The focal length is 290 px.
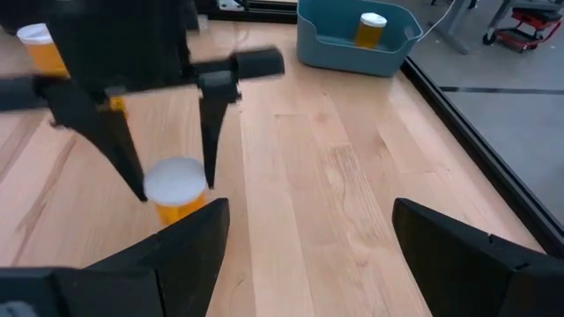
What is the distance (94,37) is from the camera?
0.124 metres

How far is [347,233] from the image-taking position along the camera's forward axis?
279 millimetres

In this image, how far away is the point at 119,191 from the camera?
0.282 metres

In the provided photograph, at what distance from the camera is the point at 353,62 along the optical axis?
47.0 cm

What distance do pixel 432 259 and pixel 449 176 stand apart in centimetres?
31.1

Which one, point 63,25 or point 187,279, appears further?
point 63,25

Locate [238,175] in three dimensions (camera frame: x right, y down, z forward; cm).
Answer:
(-4.9, 1.8, 31.3)

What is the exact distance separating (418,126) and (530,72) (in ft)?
9.854

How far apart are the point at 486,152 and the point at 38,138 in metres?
0.532

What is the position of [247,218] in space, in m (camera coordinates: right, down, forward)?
(-0.035, 0.058, 0.278)

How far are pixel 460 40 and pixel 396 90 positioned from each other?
3.074m

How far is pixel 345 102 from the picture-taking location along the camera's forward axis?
1.411 feet

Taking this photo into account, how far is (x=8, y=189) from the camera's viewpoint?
0.269 metres

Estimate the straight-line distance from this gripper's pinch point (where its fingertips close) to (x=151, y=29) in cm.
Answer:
10.6

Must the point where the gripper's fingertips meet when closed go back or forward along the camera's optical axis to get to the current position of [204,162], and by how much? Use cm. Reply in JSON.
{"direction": "forward", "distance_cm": 10.5}

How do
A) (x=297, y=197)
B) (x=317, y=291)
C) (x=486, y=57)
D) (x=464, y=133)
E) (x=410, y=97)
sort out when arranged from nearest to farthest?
(x=317, y=291)
(x=297, y=197)
(x=464, y=133)
(x=410, y=97)
(x=486, y=57)

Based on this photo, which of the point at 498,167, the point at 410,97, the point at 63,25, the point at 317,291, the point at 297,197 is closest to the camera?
the point at 63,25

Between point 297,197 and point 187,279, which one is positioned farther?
point 297,197

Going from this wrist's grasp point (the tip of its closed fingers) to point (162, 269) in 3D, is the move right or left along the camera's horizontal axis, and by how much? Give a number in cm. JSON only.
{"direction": "left", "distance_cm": 3.6}

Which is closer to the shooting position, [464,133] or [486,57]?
[464,133]

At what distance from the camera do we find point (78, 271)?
39mm

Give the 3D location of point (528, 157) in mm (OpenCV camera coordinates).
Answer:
(1502, -15, 1732)

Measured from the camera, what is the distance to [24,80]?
0.158m

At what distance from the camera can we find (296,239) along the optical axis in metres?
0.268

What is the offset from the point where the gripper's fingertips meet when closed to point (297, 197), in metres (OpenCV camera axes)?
(0.004, 0.022, 0.192)

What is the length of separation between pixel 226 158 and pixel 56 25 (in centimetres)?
21.8

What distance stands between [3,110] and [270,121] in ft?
0.866
